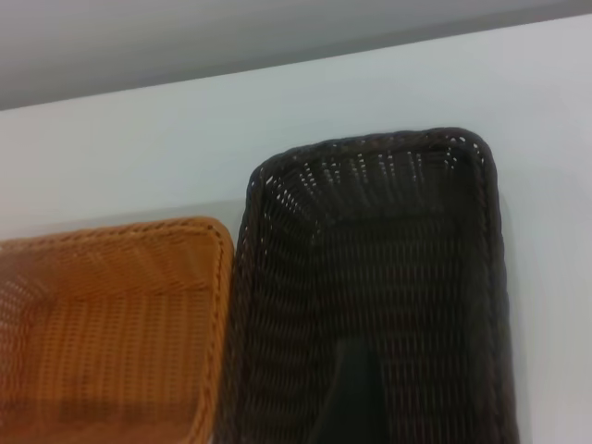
Can the camera see the brown basket right now?
yes
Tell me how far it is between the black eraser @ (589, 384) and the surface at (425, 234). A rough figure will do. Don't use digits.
not in view
Quick check: how far is the black basket @ (399, 277) from the surface at (101, 63)? A rough figure will do. Don't use digits.
fifty-three centimetres
